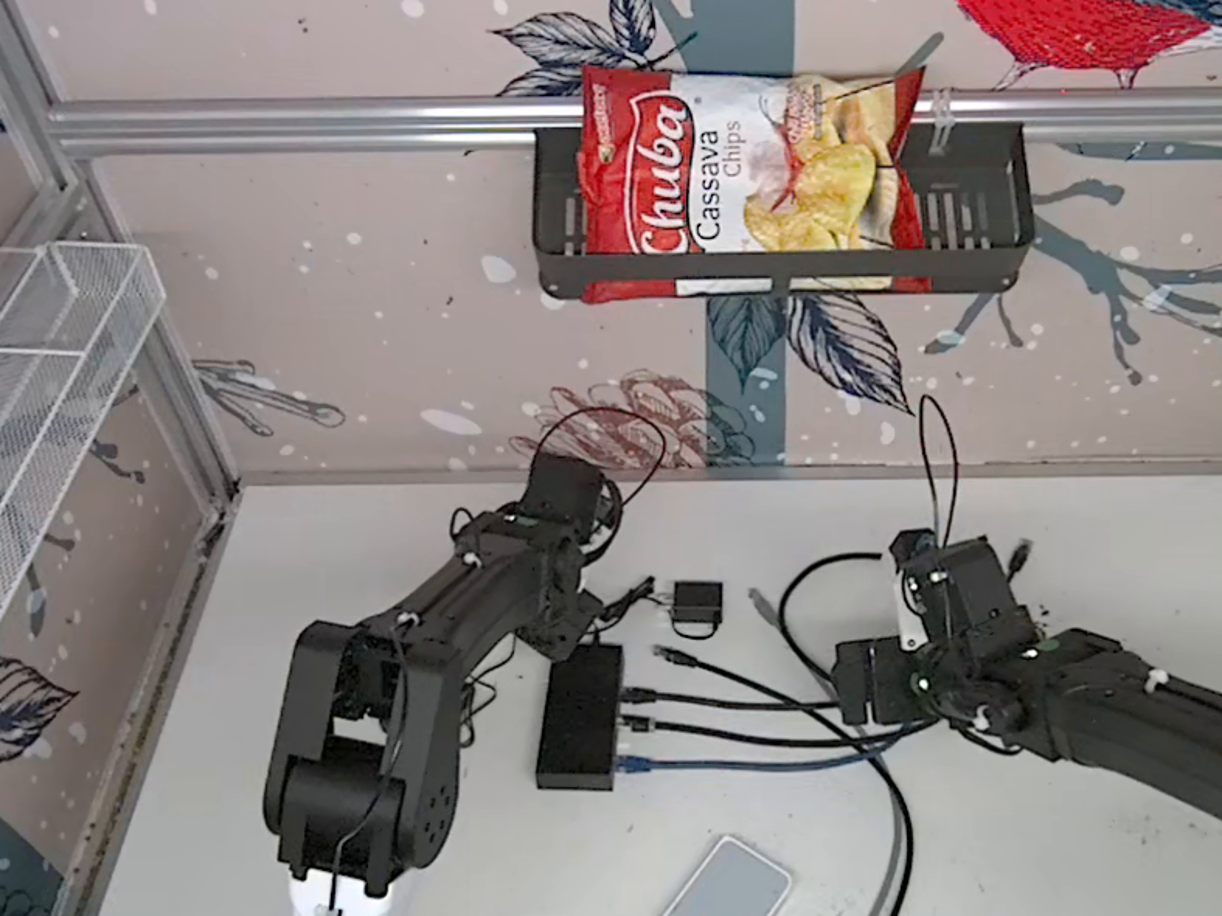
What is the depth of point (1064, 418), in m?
1.23
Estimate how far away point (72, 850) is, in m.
1.00
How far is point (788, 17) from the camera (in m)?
0.94
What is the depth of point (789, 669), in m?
1.07
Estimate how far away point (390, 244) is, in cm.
108.6
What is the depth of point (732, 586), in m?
1.14
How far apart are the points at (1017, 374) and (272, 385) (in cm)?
80.2
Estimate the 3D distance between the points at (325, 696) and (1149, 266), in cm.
90.5
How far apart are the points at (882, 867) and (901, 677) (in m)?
0.18
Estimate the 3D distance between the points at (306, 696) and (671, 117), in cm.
53.9
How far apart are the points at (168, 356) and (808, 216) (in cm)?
67.8
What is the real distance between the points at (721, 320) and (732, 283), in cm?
23.0
